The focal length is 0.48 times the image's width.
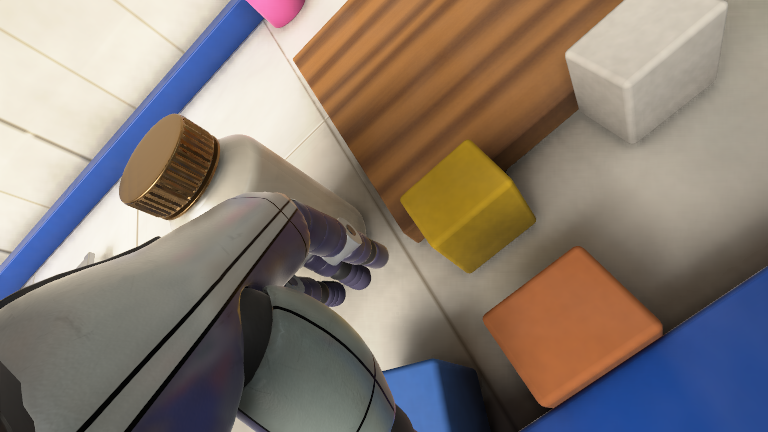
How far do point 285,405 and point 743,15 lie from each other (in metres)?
0.28

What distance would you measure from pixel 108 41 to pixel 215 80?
0.14 m

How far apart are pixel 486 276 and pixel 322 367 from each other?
15.4cm

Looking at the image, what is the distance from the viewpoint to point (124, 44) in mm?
535

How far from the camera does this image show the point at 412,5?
0.33 meters

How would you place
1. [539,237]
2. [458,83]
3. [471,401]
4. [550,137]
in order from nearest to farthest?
[471,401] < [539,237] < [550,137] < [458,83]

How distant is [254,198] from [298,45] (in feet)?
1.34

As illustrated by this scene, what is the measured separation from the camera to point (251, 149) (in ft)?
0.68

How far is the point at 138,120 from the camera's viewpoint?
58.0cm

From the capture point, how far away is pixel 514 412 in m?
0.18

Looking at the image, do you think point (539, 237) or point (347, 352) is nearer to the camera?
point (347, 352)

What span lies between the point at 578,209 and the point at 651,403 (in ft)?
0.34

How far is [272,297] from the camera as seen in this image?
0.08 m

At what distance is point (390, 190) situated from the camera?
10.06 inches

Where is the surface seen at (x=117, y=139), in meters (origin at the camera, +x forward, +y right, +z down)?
(0.586, -0.412, -0.118)

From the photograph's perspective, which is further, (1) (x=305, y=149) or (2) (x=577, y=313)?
(1) (x=305, y=149)

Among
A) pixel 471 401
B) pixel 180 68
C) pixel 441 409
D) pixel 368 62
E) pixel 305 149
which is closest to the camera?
pixel 441 409

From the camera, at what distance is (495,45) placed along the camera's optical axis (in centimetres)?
25.6

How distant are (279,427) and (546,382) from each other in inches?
3.92

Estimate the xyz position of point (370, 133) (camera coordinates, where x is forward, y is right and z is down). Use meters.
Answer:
(0.291, -0.010, -0.063)

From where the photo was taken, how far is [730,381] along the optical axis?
11.7 cm

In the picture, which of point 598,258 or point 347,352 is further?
point 598,258

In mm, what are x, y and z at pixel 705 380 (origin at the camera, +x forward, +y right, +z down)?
(121, 102, 52)
